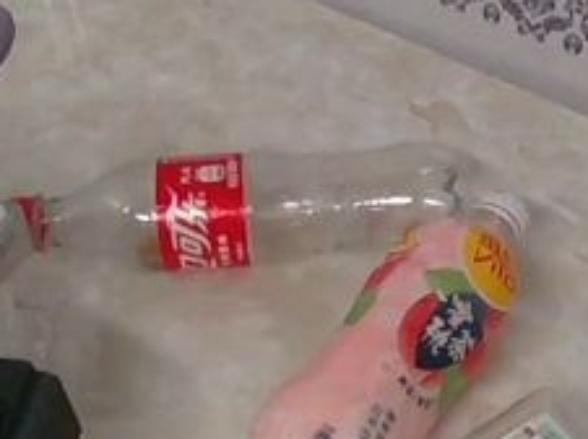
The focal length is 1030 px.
Input: Counting the pink bottle seen at (394, 367) and the cola bottle seen at (238, 211), how many lie further right in the image than the cola bottle seen at (238, 211): one or none?
Output: one
Input: If the image were flipped only top to bottom, which side of the pink bottle seen at (394, 367) would the cola bottle seen at (238, 211) be on, left or right?
Output: left
Input: If this photo were flipped upside down, would the pink bottle seen at (394, 367) appear above the cola bottle seen at (238, 211)?
Output: yes
